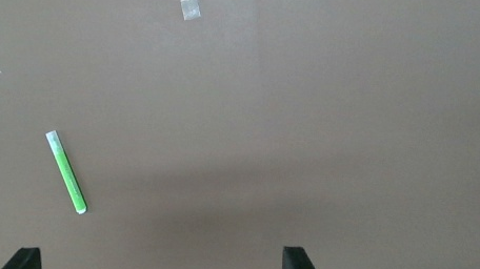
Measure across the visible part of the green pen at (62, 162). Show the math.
Physical size ≈ 13.2 cm
Opposite edges: (50, 131), (83, 212)
Size in the image = √((83 − 50)² + (212 − 131)²) = 87 px
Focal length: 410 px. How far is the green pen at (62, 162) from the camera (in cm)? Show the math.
Depth = focal length × physical size / size in the image = 410 × 13.2 / 87 = 62.2 cm
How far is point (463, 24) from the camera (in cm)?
55.8
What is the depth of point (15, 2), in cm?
60.7
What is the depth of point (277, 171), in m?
0.594
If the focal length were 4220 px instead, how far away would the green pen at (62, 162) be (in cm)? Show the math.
Depth = focal length × physical size / size in the image = 4220 × 13.2 / 87 = 640.3 cm
